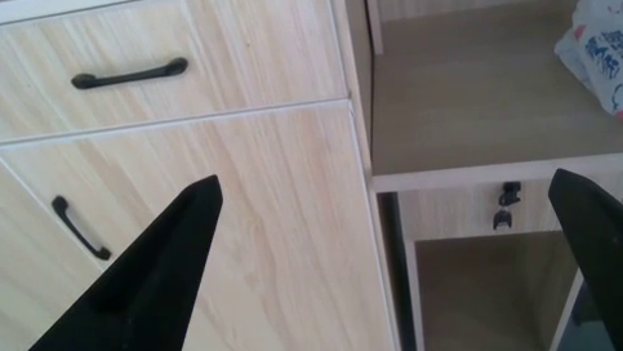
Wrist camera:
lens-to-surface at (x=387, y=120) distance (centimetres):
55
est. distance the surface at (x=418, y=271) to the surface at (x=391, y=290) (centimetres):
5
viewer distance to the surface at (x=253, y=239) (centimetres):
55
